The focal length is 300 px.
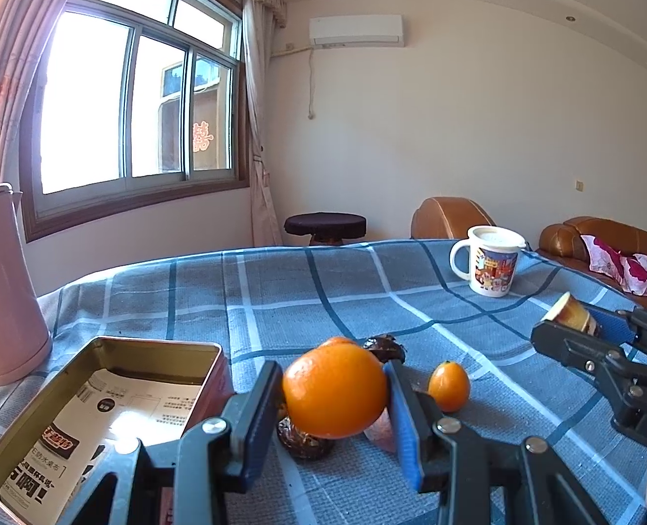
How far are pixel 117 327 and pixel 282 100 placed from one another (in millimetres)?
2575

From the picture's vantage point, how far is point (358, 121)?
7.630 ft

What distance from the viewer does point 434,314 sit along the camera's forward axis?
0.377 meters

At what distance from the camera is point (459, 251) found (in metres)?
0.484

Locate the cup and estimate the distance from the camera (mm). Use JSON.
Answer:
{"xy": [570, 315], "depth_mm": 116}

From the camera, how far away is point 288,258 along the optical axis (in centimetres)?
45.1

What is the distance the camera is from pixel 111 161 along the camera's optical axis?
113.5cm

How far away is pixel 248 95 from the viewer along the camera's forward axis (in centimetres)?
205.6

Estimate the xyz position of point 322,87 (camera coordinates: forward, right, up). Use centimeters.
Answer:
(229.8, -1.8, 152.6)

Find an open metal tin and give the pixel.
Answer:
(44, 448)

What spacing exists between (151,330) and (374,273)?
0.330m

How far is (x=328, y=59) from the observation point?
7.245 ft

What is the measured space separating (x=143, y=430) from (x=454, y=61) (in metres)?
2.873

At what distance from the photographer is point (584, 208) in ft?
6.615

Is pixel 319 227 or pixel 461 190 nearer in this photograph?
pixel 319 227

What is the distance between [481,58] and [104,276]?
9.527 feet

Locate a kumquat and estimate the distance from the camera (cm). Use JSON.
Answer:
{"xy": [448, 386], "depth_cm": 20.4}

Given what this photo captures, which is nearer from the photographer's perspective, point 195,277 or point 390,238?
point 195,277

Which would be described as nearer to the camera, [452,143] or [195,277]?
[195,277]

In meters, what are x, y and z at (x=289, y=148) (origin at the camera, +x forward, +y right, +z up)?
(2.500, -0.294, 1.004)
